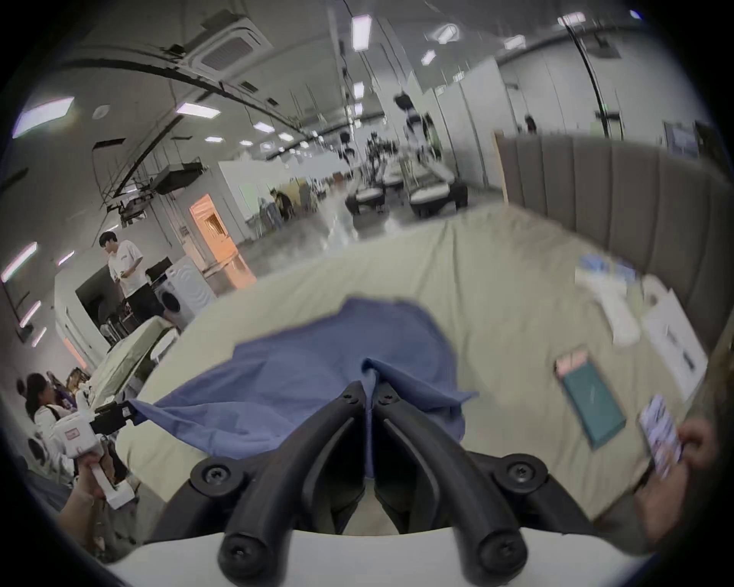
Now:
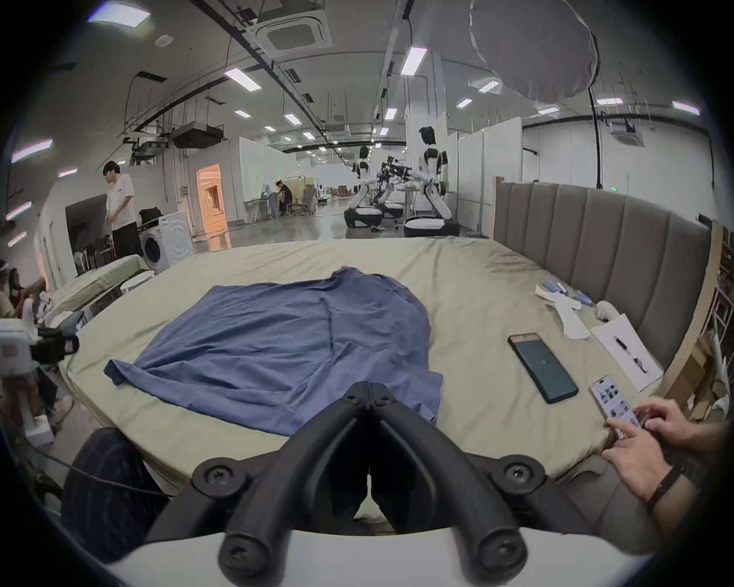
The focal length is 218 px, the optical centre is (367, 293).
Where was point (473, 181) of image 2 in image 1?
[465, 133]
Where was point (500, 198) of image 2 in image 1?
[506, 158]
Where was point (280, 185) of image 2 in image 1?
[274, 193]
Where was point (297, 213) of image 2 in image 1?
[300, 214]
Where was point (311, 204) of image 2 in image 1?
[311, 201]
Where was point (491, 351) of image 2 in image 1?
[534, 394]
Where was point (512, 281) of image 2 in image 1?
[546, 265]
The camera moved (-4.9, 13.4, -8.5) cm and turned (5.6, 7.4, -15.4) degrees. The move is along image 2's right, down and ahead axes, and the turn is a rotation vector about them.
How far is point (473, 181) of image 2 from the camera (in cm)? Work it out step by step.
In image 1: (465, 133)
Lens distortion: too large to triangulate
Depth ~ 317.6 cm
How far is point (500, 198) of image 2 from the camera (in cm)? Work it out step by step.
In image 1: (506, 158)
Lens distortion: too large to triangulate
Depth ~ 97.2 cm
